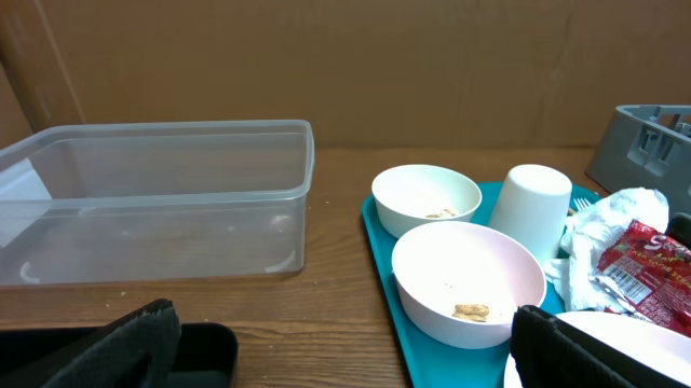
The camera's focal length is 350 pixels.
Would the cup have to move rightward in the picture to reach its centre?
no
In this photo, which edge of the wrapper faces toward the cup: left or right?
left
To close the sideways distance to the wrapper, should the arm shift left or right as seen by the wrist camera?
right
